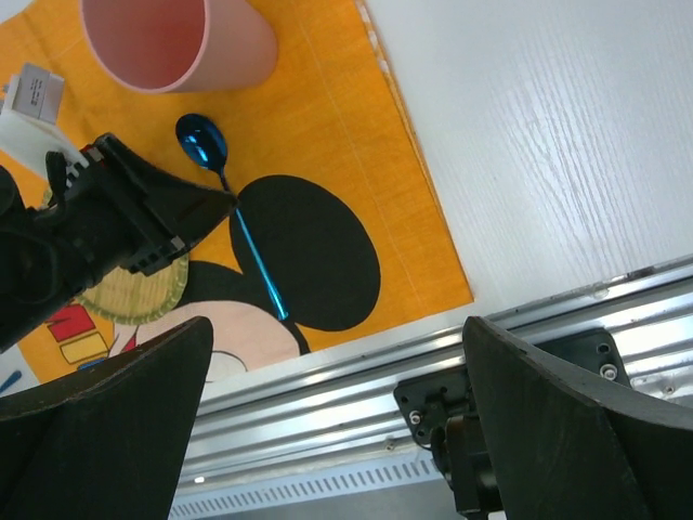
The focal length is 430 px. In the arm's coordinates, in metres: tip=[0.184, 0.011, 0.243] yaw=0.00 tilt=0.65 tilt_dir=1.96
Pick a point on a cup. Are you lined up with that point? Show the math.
Cup: at (159, 46)
Spot straight below the gripper: (412, 215)
Gap right in the image ≈ -0.175 m
Gap up in the image ≈ 0.125 m
Image right, in the arm's axes = (cos(yaw), sin(yaw)) = (cos(0.00), sin(0.00)) = (1.000, 0.000)
Image up, in the arm's axes = (-sin(yaw), cos(yaw)) = (0.000, 1.000)
Move = gap right × image right + gap up × image up = -0.175 × (1.000, 0.000) + 0.125 × (0.000, 1.000) = (-0.175, 0.125) m
Target = tip + move = (0.184, 0.011) + (-0.175, 0.125) = (0.009, 0.136) m
Length of the move = √((-0.175)² + 0.125²) = 0.215 m
Lined up (within 0.02 m)? 0.215 ≥ 0.02, so no
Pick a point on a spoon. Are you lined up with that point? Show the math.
Spoon: at (203, 141)
Spot straight below the gripper: (412, 215)
Gap right in the image ≈ -0.184 m
Gap up in the image ≈ 0.059 m
Image right, in the arm's axes = (cos(yaw), sin(yaw)) = (cos(0.00), sin(0.00)) = (1.000, 0.000)
Image up, in the arm's axes = (-sin(yaw), cos(yaw)) = (0.000, 1.000)
Move = gap right × image right + gap up × image up = -0.184 × (1.000, 0.000) + 0.059 × (0.000, 1.000) = (-0.184, 0.059) m
Target = tip + move = (0.184, 0.011) + (-0.184, 0.059) = (0.000, 0.070) m
Length of the move = √((-0.184)² + 0.059²) = 0.193 m
Lined up (within 0.02 m)? 0.193 ≥ 0.02, so no
